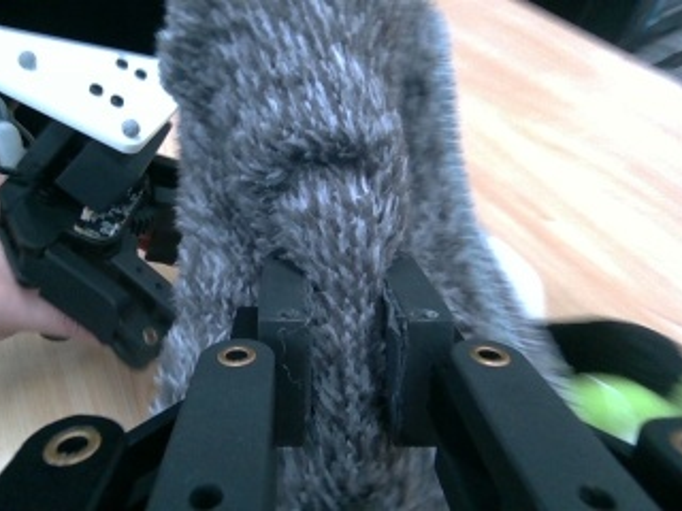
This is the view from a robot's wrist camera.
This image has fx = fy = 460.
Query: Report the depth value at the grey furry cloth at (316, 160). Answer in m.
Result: The depth is 0.088 meters.
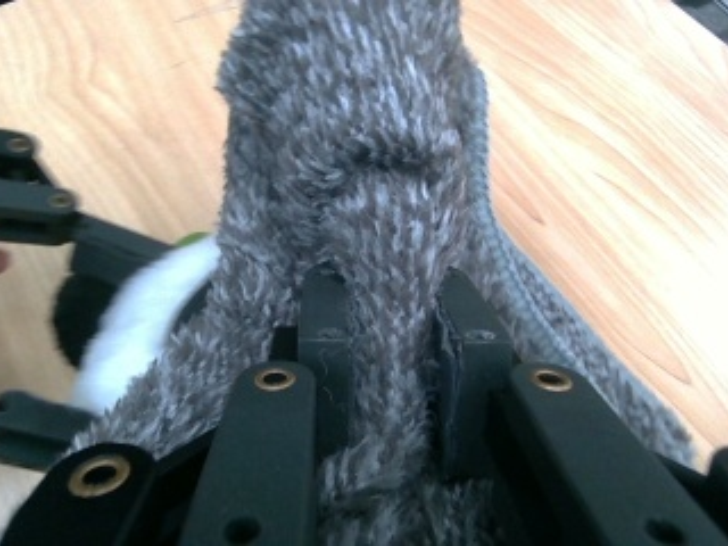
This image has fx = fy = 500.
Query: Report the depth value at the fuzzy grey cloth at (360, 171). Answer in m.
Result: The depth is 0.090 meters.
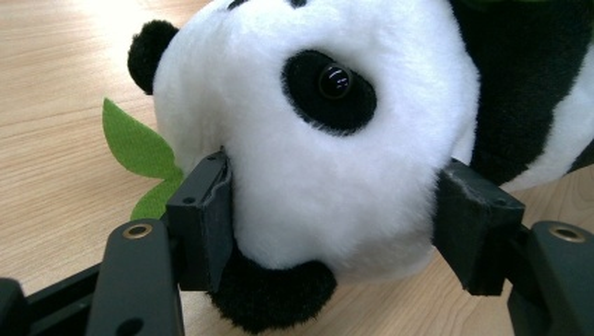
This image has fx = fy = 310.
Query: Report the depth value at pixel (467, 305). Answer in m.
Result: The depth is 0.151 meters.
